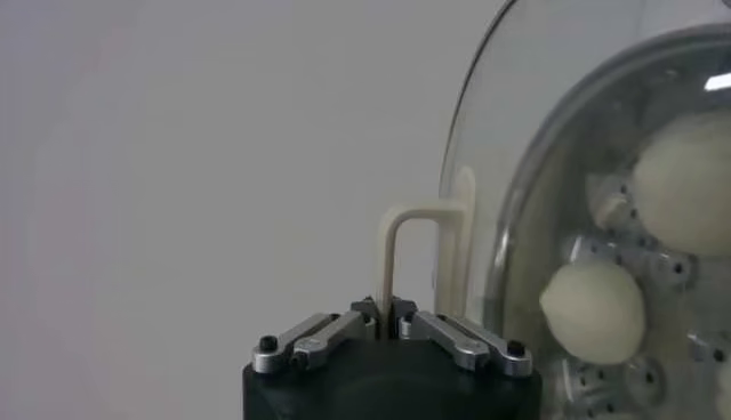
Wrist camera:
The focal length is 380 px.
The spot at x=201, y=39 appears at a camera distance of seventeen inches.
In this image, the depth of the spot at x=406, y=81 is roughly eighteen inches.
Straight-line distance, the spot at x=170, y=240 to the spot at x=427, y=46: sixteen inches.
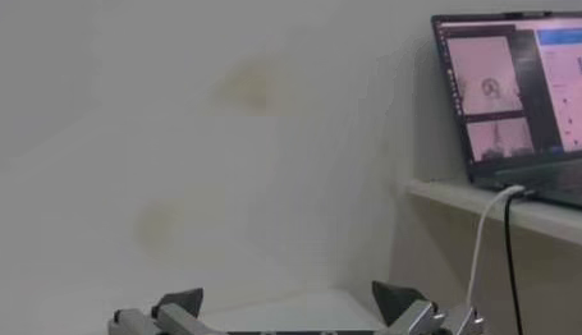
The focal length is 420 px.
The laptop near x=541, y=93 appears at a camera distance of twenty-eight inches.
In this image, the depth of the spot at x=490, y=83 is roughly twenty-seven inches.
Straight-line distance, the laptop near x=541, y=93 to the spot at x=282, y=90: seventeen inches.
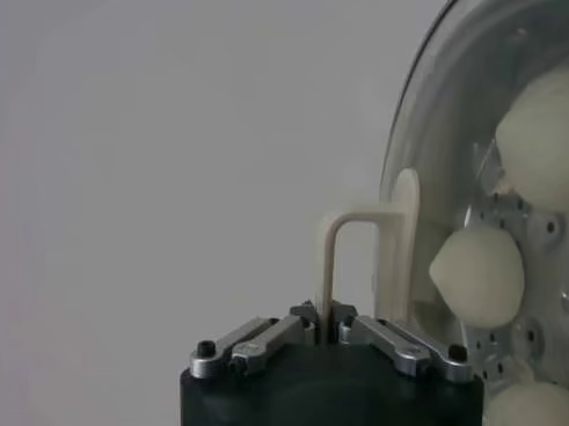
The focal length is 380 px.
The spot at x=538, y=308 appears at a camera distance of ten inches.
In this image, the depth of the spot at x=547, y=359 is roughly nine inches.
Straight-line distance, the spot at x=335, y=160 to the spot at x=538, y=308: eleven inches.
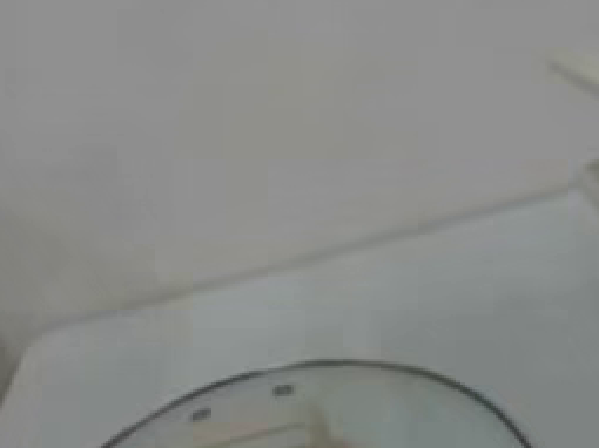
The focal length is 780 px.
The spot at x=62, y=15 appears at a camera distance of twenty-three inches.
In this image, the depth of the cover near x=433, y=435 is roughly seventeen inches.
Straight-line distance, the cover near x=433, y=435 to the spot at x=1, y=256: sixteen inches.
